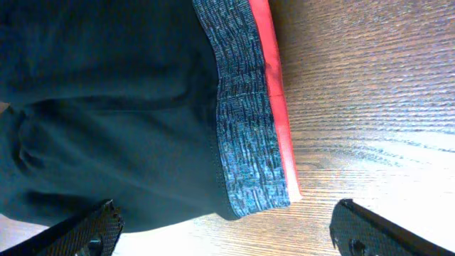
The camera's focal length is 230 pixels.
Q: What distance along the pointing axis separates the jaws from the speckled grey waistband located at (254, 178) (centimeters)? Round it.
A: 4 cm
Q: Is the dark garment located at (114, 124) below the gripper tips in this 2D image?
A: no
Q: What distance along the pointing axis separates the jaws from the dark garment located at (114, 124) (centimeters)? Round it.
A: 10 cm
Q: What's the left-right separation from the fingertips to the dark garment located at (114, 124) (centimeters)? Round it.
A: left 9 cm
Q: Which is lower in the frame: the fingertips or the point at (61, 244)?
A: the point at (61, 244)
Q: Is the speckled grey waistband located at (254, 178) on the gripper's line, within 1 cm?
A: no
